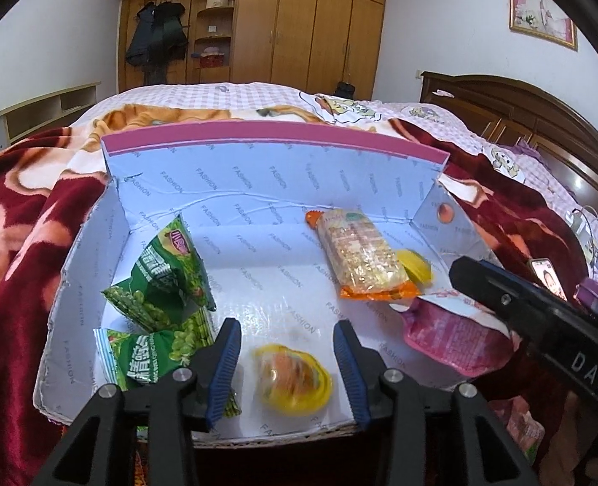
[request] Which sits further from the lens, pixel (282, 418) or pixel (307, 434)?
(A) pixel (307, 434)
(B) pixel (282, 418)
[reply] B
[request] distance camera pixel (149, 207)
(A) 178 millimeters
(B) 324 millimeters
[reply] A
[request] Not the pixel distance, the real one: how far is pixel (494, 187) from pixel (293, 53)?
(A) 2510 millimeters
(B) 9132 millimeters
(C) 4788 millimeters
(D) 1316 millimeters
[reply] A
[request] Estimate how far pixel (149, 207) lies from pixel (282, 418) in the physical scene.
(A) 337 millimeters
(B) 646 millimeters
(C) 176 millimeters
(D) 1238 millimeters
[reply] C
